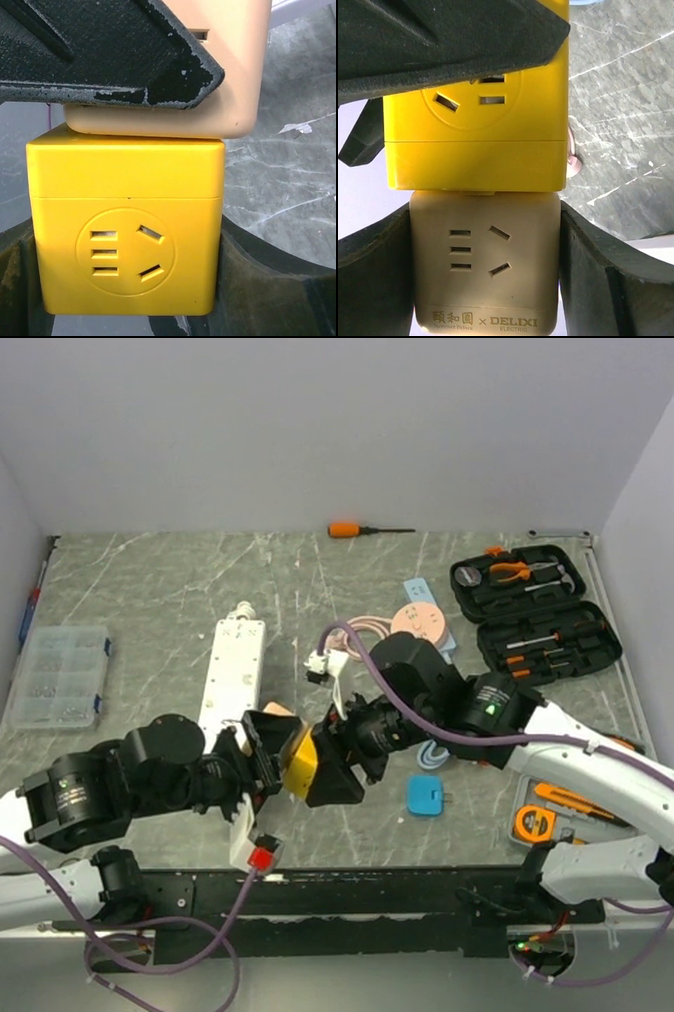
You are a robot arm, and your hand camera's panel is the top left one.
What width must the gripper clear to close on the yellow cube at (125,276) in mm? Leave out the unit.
57
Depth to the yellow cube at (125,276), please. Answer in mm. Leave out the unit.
96
